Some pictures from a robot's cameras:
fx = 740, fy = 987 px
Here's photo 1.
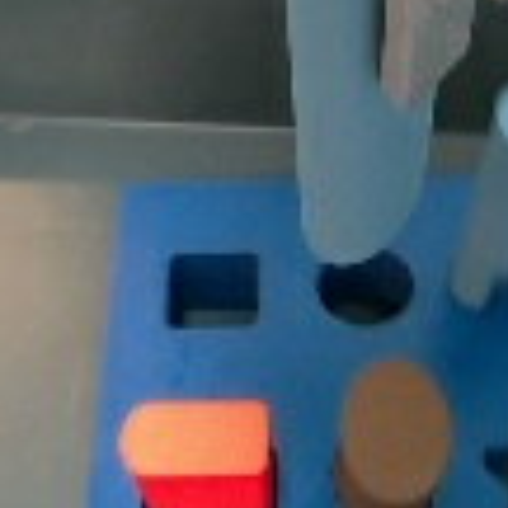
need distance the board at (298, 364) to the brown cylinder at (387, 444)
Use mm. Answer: The distance is about 73mm.
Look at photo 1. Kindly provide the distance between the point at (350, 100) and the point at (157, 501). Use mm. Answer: Looks like 179mm.
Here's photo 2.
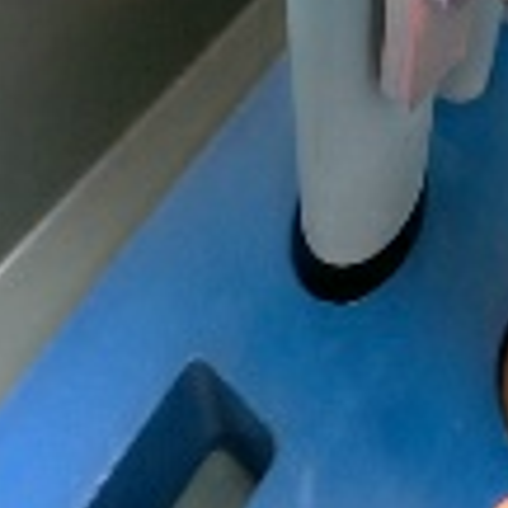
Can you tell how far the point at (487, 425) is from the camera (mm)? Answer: It's 177mm away.
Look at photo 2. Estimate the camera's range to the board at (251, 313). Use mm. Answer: 193mm.
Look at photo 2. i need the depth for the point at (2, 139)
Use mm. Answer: The depth is 246mm.
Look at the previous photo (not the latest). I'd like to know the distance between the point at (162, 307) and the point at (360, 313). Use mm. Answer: 104mm
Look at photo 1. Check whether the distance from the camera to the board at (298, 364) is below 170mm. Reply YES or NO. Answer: NO.
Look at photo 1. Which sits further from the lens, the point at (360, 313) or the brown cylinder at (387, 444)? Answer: The point at (360, 313) is more distant.
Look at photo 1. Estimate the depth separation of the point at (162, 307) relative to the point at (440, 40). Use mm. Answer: The gap is 218mm.
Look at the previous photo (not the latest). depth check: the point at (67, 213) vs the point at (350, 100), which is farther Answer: The more distant is the point at (67, 213).
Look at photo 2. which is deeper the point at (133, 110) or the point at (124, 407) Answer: The more distant is the point at (133, 110).
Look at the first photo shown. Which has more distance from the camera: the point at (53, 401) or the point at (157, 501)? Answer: I think the point at (53, 401).
